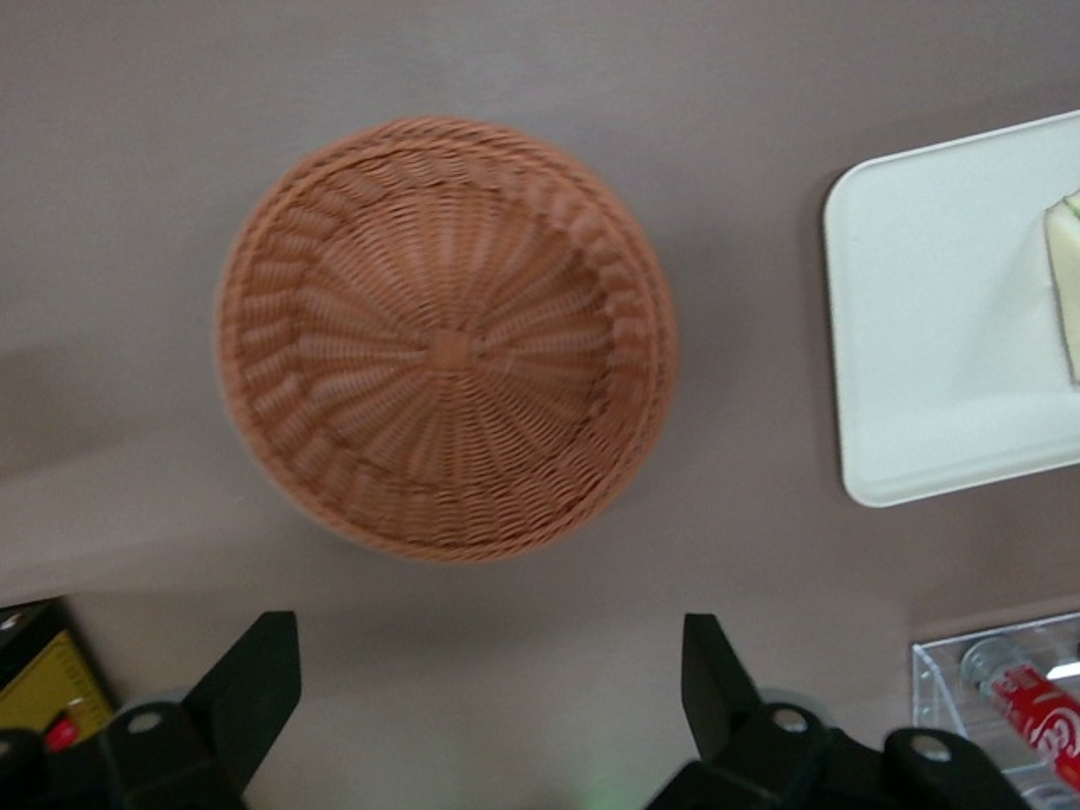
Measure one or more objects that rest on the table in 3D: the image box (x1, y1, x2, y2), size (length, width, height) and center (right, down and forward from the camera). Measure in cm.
round wicker basket: [218, 118, 677, 562], [28.2, 28.0, 6.0], [-6.0, -3.4, 44.5] cm

